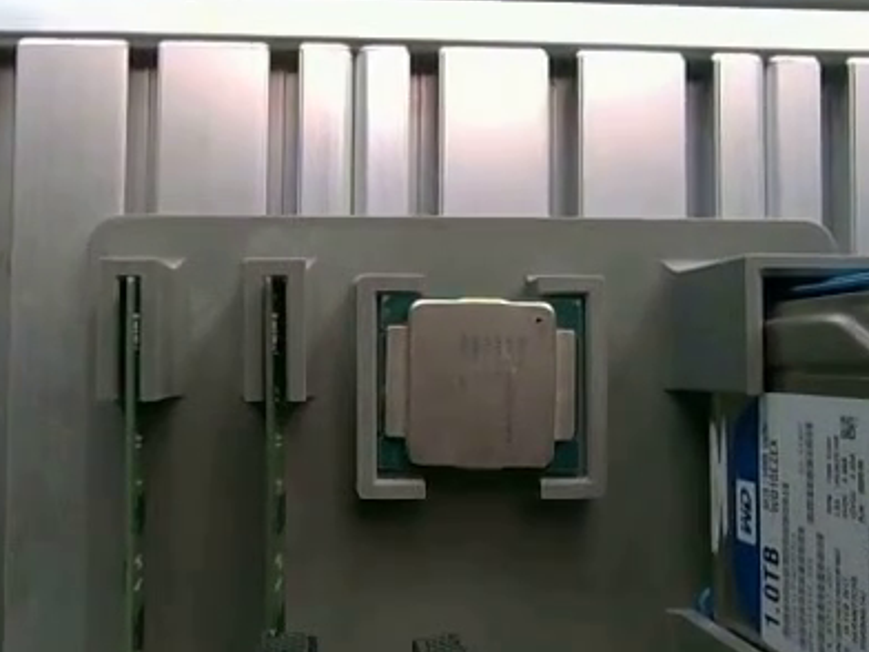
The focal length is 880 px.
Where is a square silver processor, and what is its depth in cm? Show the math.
Position in the image: (479, 353)
Endpoints: (481, 300), (481, 469)
Size in the image = 469 - 300 = 169 px
True size ~ 4.3 cm
Distance = focal length * true size / size in the image = 880 * 4.3 / 169 = 22.4 cm
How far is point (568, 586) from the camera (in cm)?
23.6
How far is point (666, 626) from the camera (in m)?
0.24
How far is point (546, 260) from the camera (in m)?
0.24
